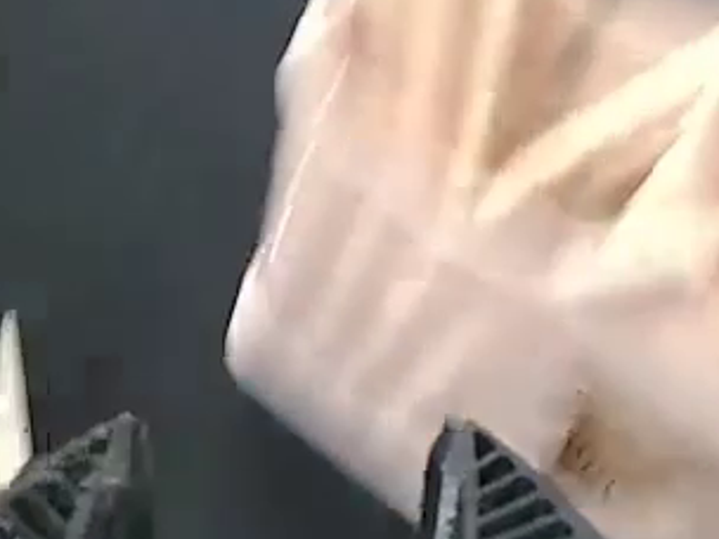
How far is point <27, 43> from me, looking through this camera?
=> 0.336 m.
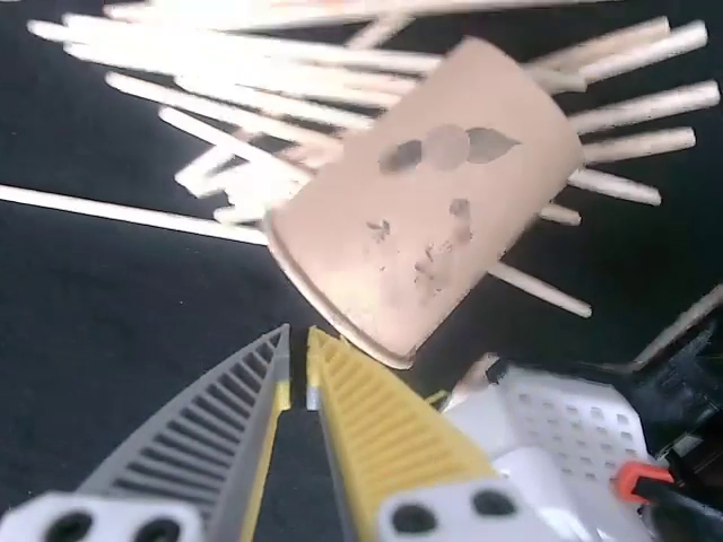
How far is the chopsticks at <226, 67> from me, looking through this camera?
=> 0.213 m.
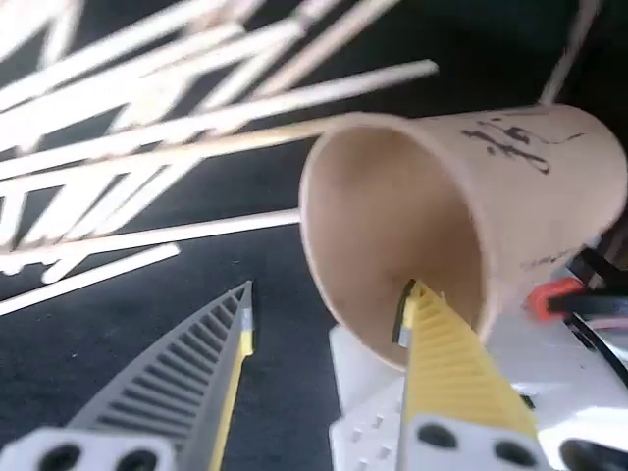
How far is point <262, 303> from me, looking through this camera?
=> 0.214 m.
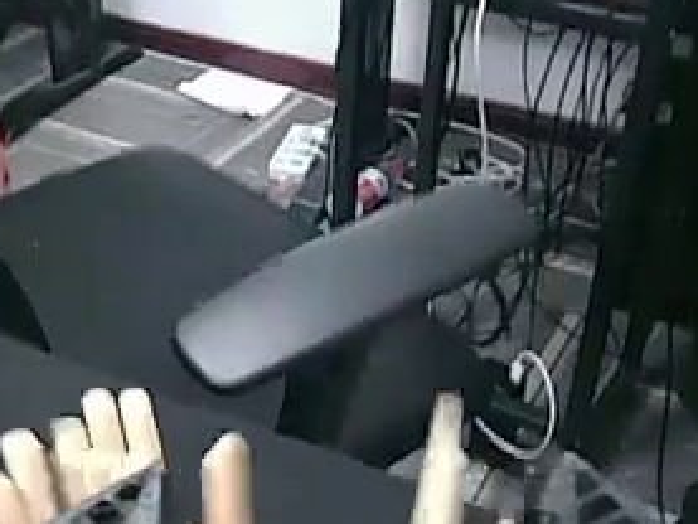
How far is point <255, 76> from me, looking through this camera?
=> 2.044 m.
